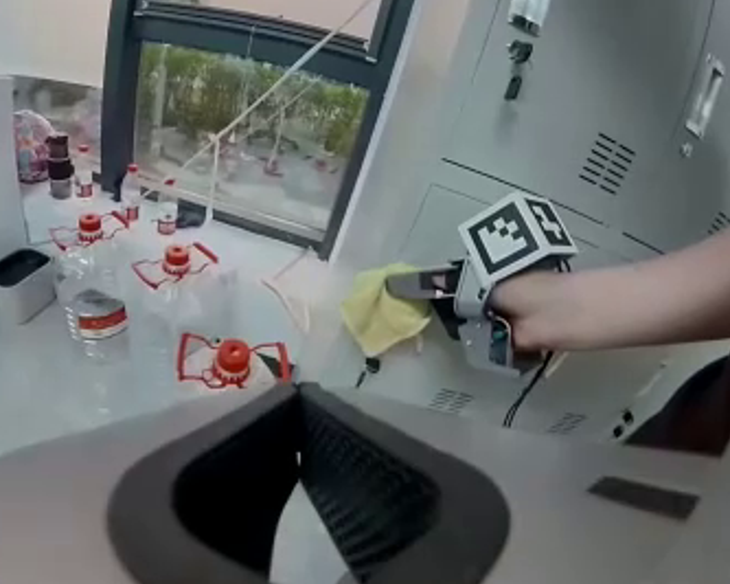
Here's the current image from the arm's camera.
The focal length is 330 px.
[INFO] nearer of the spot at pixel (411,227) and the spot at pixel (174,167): The spot at pixel (411,227).
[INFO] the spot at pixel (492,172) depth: 37.6 centimeters.
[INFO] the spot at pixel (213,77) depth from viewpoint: 90.6 centimeters.
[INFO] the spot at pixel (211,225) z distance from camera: 112.1 centimeters.
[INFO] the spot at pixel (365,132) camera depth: 97.9 centimeters.
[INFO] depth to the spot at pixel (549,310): 29.3 centimeters.
